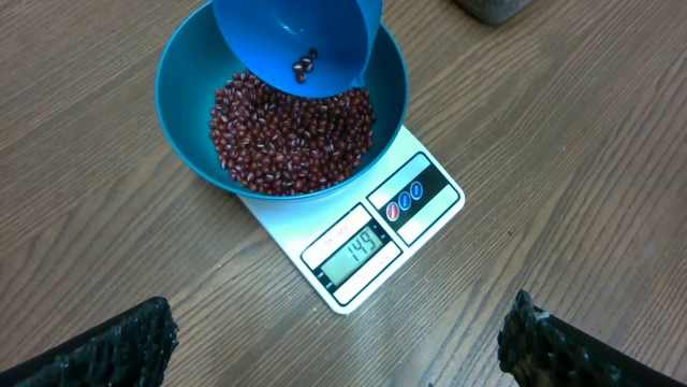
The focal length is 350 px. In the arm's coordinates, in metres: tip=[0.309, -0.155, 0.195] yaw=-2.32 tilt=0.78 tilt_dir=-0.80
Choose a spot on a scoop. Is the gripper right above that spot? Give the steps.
Scoop: pixel (273, 30)
Where the gripper would land: (330, 312)
Offset right in the image ≈ -0.040 m
Offset up in the image ≈ 0.159 m
Image right, in the arm's axes = (cos(yaw), sin(yaw)) = (cos(-2.32), sin(-2.32)) = (-0.681, -0.732)
Image up, in the arm's axes = (-sin(yaw), cos(yaw)) = (0.732, -0.681)
Move = offset right × image right + offset up × image up = -0.040 × (-0.681, -0.732) + 0.159 × (0.732, -0.681) = (0.144, -0.079) m
Target = tip + move = (0.309, -0.155) + (0.144, -0.079) = (0.453, -0.234) m
Distance to move = √(0.144² + (-0.079)²) = 0.164 m
Lined up (within 0.02 m)? 0.164 ≥ 0.02, so no
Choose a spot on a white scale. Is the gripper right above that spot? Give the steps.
White scale: pixel (349, 232)
Where the gripper would land: (330, 312)
Offset right in the image ≈ 0.014 m
Offset up in the image ≈ 0.063 m
Image right, in the arm's axes = (cos(yaw), sin(yaw)) = (cos(-2.32), sin(-2.32)) = (-0.681, -0.732)
Image up, in the arm's axes = (-sin(yaw), cos(yaw)) = (0.732, -0.681)
Move = offset right × image right + offset up × image up = 0.014 × (-0.681, -0.732) + 0.063 × (0.732, -0.681) = (0.037, -0.053) m
Target = tip + move = (0.309, -0.155) + (0.037, -0.053) = (0.346, -0.208) m
Distance to move = √(0.037² + (-0.053)²) = 0.065 m
Lined up (within 0.02 m)? 0.065 ≥ 0.02, so no
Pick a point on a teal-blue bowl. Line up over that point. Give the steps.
Teal-blue bowl: pixel (199, 62)
Where the gripper would land: (330, 312)
Offset right in the image ≈ -0.105 m
Offset up in the image ≈ 0.178 m
Image right, in the arm's axes = (cos(yaw), sin(yaw)) = (cos(-2.32), sin(-2.32)) = (-0.681, -0.732)
Image up, in the arm's axes = (-sin(yaw), cos(yaw)) = (0.732, -0.681)
Move = offset right × image right + offset up × image up = -0.105 × (-0.681, -0.732) + 0.178 × (0.732, -0.681) = (0.202, -0.044) m
Target = tip + move = (0.309, -0.155) + (0.202, -0.044) = (0.511, -0.199) m
Distance to move = √(0.202² + (-0.044)²) = 0.207 m
Lined up before moving (within 0.02 m)? 0.207 ≥ 0.02, so no
